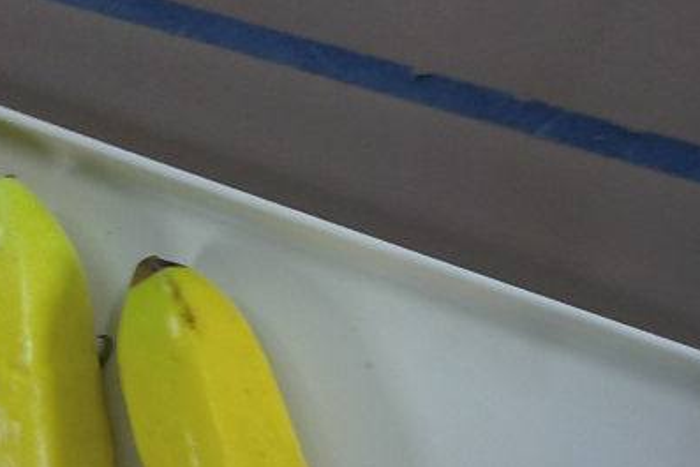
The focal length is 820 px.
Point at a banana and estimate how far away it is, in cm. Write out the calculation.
Location: (214, 432)
Edge pixels: (143, 465), (289, 424)
Size in the image = sqrt((289 - 143)**2 + (465 - 424)**2) = 152 px
Physical size ~ 3.8 cm
Depth = focal length * physical size / size in the image = 820 * 3.8 / 152 = 20.5 cm
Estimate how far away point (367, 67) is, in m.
0.24
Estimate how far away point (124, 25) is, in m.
0.26
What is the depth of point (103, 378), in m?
0.25
